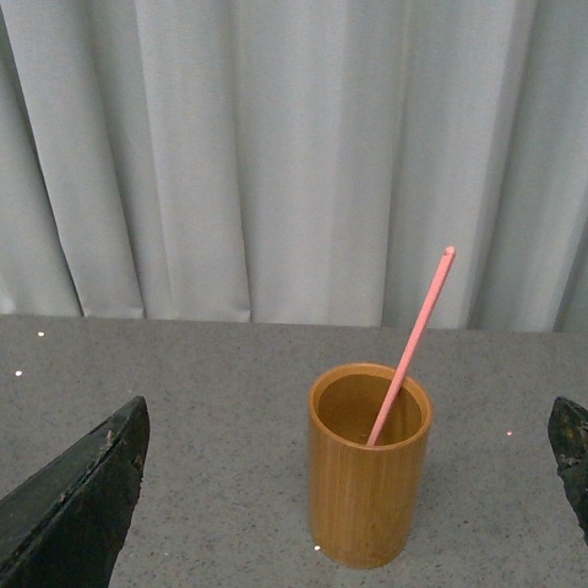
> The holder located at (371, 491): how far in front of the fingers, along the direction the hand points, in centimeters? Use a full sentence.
To be level with the holder located at (371, 491), the gripper must still advance 13.2 cm.
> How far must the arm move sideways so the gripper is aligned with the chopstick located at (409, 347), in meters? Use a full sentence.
Compared with the fingertips, the chopstick located at (409, 347) sits off to the side by 0.066 m to the right.
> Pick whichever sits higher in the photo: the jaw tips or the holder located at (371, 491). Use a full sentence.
In the photo, the jaw tips appear higher than the holder located at (371, 491).
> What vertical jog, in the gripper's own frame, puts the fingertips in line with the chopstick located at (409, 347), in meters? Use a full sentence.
For the arm to point straight at the chopstick located at (409, 347), its up/down shift in the gripper's frame is 0.124 m down.
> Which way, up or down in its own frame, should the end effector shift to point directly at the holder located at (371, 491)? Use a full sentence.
In the end effector's frame, the vertical direction toward the holder located at (371, 491) is down.
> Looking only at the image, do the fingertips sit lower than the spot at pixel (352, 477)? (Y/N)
N.
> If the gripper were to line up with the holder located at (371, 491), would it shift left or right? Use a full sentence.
Relative to my fingers, the holder located at (371, 491) is on my right.
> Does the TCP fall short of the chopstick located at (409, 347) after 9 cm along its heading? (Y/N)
Y.
